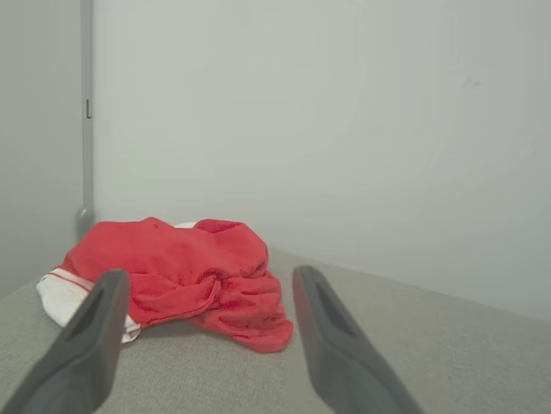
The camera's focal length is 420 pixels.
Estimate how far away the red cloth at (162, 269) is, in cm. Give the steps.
Physical size ~ 20.5 cm
Edges: (70, 251), (280, 293)
Size in pixels = sqrt((280 - 70)**2 + (293 - 251)**2) = 214 px
Distance = focal length * physical size / size in pixels = 420 * 20.5 / 214 = 40.2 cm
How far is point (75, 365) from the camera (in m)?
0.075
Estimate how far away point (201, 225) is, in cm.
49.9
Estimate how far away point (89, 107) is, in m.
0.803
